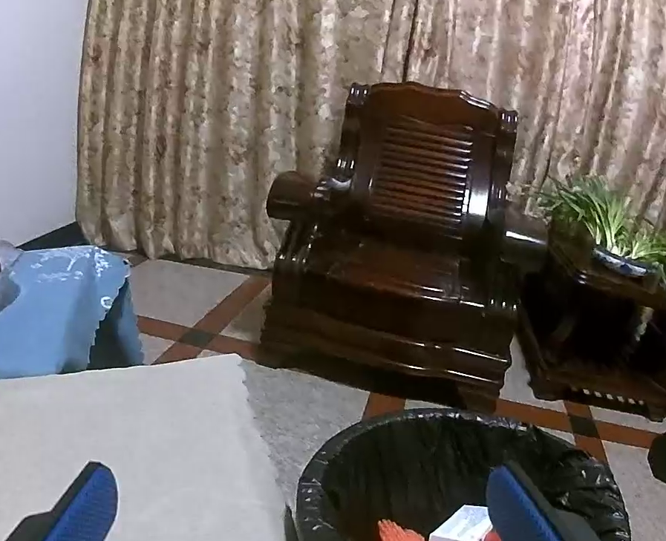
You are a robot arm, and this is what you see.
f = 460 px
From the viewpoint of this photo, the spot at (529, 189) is 1.85 meters away.
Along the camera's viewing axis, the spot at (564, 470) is 0.44 meters out.
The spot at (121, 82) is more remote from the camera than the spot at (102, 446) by 1.74 meters.
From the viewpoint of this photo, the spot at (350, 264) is 1.51 meters away.
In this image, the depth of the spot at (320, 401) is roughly 1.36 meters.
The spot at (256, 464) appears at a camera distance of 0.45 meters.
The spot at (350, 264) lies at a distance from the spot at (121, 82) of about 1.71 meters.
